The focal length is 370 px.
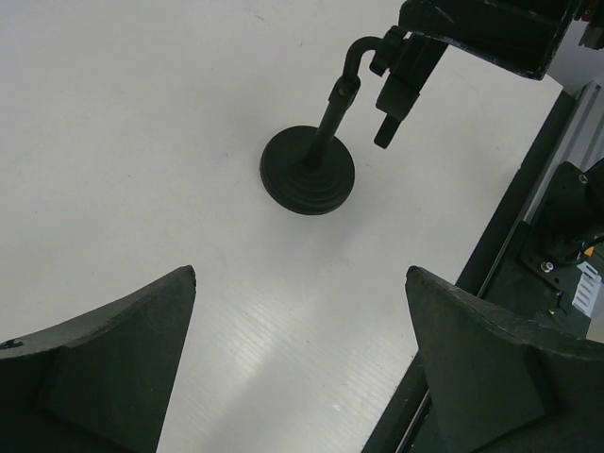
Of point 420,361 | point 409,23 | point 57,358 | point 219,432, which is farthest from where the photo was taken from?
point 420,361

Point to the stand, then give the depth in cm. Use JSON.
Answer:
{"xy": [307, 175], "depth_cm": 41.4}

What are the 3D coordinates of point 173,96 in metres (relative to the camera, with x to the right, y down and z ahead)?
(-0.153, -0.159, 0.432)

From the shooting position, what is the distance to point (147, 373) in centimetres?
10.4

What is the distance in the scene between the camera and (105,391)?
8.3 cm

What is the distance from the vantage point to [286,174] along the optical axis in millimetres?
411

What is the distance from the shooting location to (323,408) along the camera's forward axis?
1.157 ft

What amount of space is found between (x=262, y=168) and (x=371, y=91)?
20.5 cm

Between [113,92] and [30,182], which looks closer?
[30,182]

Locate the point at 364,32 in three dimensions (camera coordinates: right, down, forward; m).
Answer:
(0.090, -0.294, 0.541)

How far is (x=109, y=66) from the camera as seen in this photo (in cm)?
42.7

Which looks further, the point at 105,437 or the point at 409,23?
the point at 409,23

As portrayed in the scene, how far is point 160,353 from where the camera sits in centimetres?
11.4

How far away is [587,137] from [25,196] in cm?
76.0

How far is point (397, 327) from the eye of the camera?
39.7 centimetres

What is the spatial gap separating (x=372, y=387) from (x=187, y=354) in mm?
184

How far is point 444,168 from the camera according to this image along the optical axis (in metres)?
0.489

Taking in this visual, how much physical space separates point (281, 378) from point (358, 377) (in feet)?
0.255
